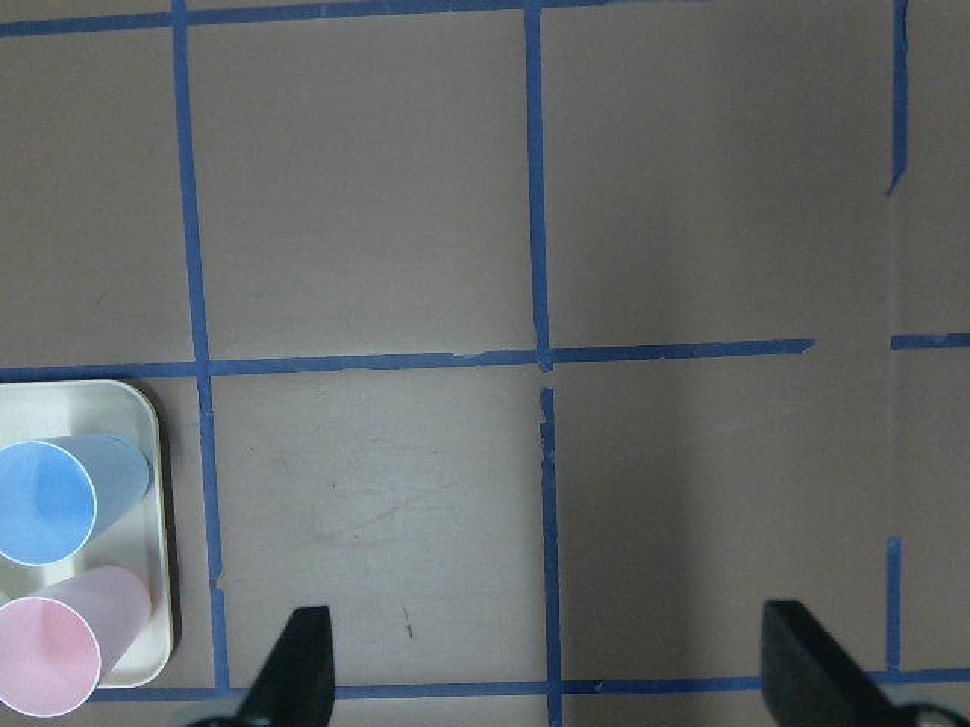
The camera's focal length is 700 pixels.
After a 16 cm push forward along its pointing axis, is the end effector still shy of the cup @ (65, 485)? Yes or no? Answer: yes
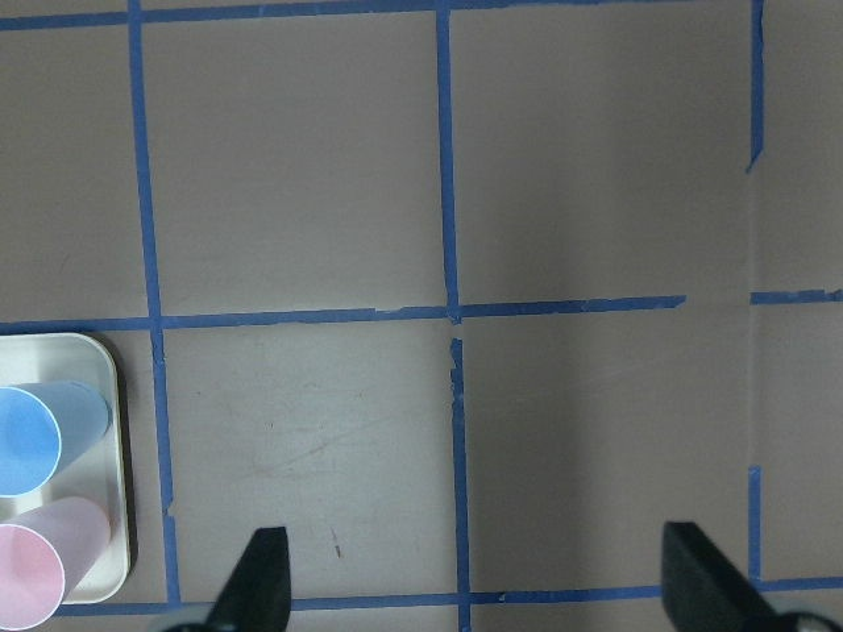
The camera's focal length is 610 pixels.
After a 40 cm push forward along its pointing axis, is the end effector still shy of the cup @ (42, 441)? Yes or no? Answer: no
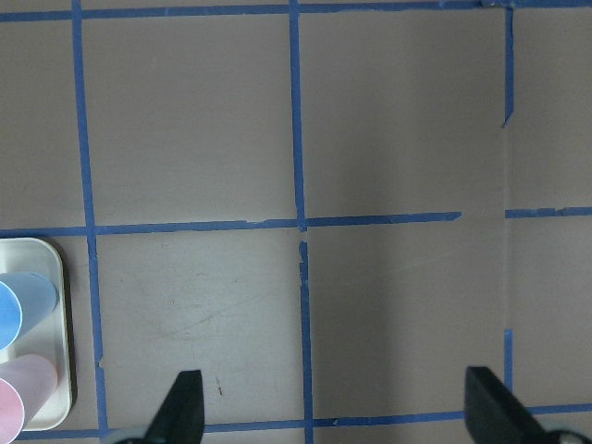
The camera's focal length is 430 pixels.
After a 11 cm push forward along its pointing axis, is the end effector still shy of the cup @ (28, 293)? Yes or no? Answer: yes
